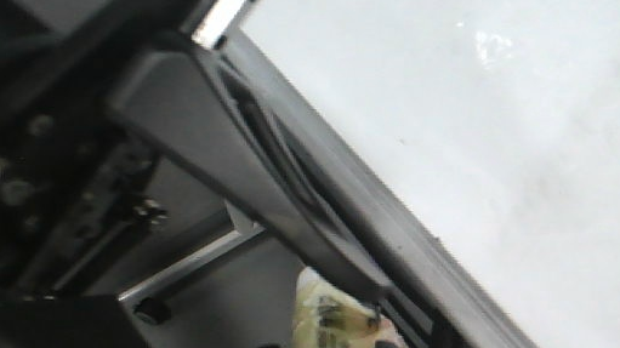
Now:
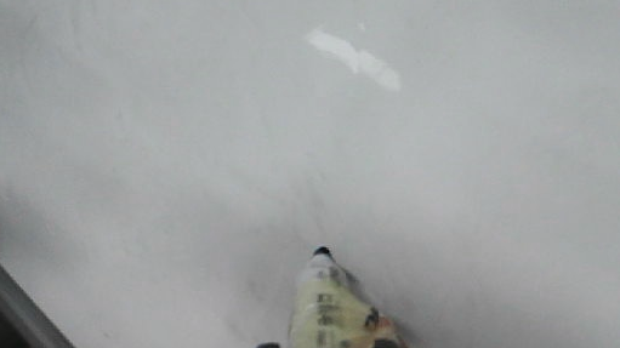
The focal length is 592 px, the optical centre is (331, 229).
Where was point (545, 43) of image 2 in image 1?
out of view
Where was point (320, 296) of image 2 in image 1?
moved
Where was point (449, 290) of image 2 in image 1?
out of view
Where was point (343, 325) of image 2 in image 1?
moved
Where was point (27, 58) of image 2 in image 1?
out of view
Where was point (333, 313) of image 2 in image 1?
moved
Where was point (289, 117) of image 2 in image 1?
out of view
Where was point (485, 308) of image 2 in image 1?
out of view
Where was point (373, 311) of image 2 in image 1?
moved
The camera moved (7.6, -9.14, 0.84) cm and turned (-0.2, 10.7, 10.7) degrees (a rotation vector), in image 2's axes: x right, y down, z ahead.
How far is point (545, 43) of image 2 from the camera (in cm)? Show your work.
In image 1: out of view, so can't triangulate
Depth by eye ≈ 15.3 cm
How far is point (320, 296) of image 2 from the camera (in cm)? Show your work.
In image 1: it moved, so can't triangulate
Depth by eye ≈ 13.1 cm
